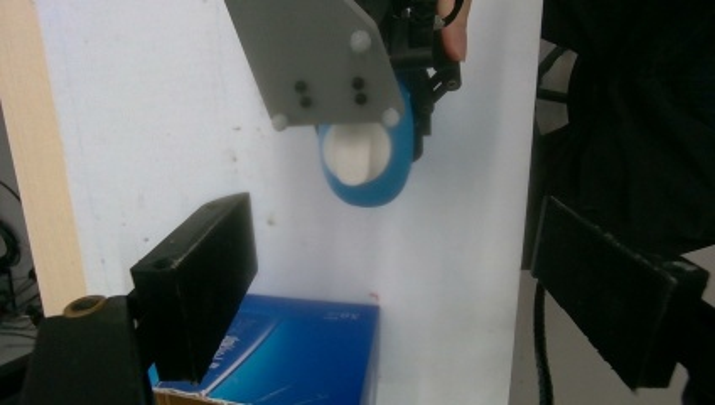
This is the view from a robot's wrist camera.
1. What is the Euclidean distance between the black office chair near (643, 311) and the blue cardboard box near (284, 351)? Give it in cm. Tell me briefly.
28.2 cm or so.
